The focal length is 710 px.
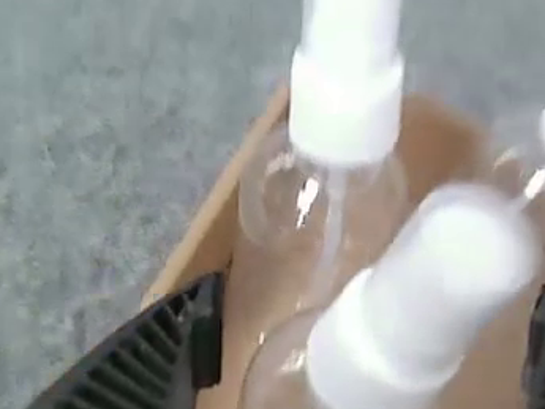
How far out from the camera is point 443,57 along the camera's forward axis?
0.307 metres

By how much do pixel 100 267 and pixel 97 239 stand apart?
0.011 m

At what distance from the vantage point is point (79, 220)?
25.8 cm

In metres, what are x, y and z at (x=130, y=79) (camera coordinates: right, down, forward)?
(-0.057, -0.051, 0.289)

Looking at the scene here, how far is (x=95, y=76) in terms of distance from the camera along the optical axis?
291mm

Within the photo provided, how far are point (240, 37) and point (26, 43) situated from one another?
8.9 cm

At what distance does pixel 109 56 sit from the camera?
0.297 meters

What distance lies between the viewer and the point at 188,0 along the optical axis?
0.314 metres

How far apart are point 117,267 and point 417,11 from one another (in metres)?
0.176

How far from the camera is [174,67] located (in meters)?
0.292

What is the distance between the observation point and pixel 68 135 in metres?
0.275

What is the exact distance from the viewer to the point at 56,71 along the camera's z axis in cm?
29.2

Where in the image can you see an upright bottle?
(334, 150)

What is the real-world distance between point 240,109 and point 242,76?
17 millimetres

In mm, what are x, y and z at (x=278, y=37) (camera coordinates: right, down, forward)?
(3, -73, 306)
